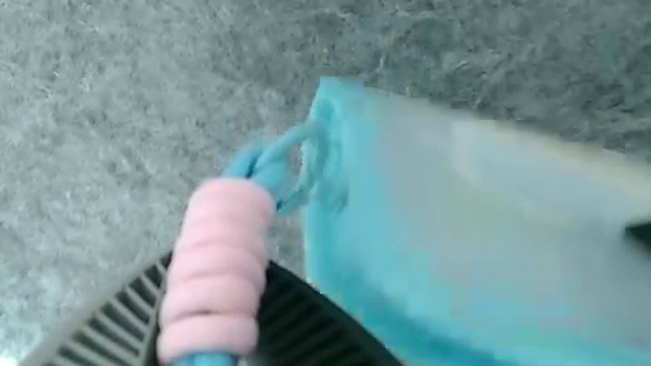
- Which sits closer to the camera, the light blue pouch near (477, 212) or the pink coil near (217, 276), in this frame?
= pink coil
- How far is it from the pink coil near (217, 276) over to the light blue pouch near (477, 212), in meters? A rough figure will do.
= 0.12
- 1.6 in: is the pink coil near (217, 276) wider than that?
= no
